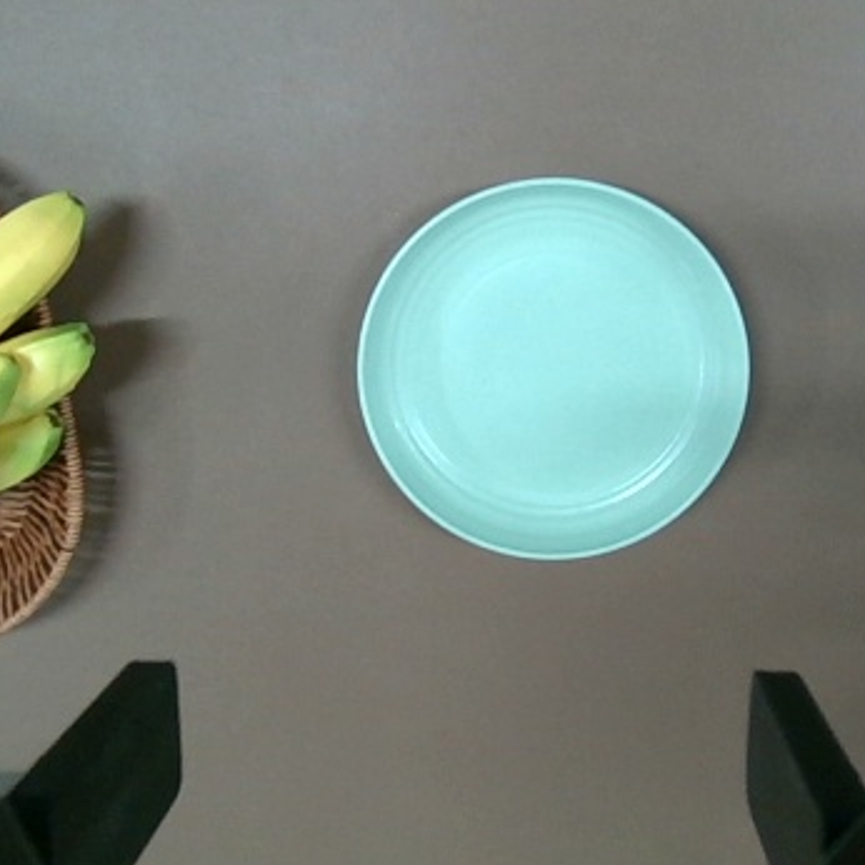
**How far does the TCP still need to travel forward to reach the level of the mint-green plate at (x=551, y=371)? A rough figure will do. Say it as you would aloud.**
thirty-five centimetres

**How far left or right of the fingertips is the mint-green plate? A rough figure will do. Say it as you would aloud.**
two centimetres to the right

